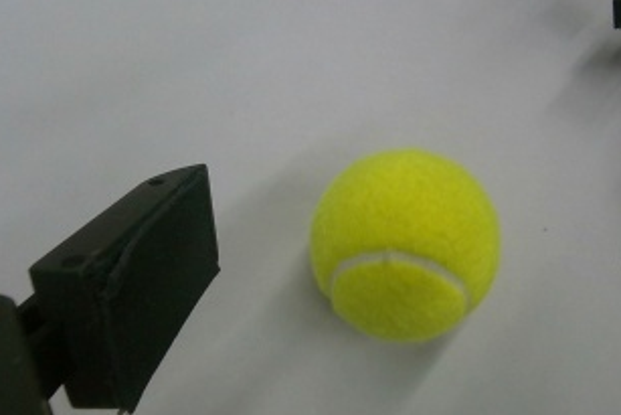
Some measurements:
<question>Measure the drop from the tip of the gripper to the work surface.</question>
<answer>8.2 centimeters</answer>
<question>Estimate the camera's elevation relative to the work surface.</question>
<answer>17.3 centimeters</answer>
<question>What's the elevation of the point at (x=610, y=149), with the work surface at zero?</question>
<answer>0.0 centimeters</answer>
